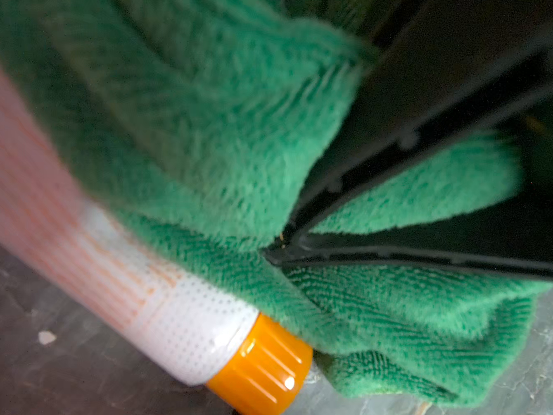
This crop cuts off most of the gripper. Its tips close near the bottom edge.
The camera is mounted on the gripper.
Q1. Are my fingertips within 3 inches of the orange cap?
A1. Yes

